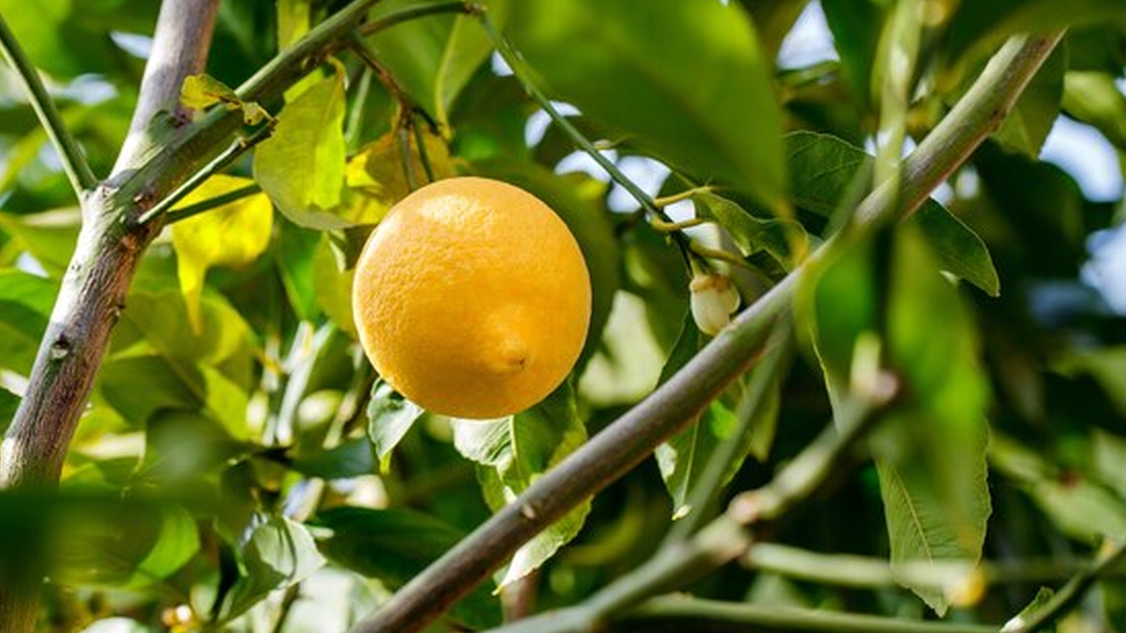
Under 34 centimetres from the camera, the yellowish leaf at x=218, y=237? Return a boolean.
False
Distance of the green leaf at x=929, y=418 relative to the yellowish leaf at x=218, y=237, in centimeters? A rough figure will do. Spell it out.
Thirty-eight centimetres
What's farther from the viewpoint: the yellow lemon at x=471, y=299 or the green leaf at x=929, y=418?
The yellow lemon
Depth ordering question: the spot at x=732, y=33 in front of the spot at x=379, y=163 relative to the camera? Return a boolean.
True
Tell me the distance from the viewpoint to the dark shaded leaf at x=654, y=64. [centimeters] A rough figure will do. Spell it out.
Forty-nine centimetres
Along the viewing direction, how far away is the spot at x=586, y=42, in centimeters? A rough figure will do. Spell it out.
Forty-nine centimetres
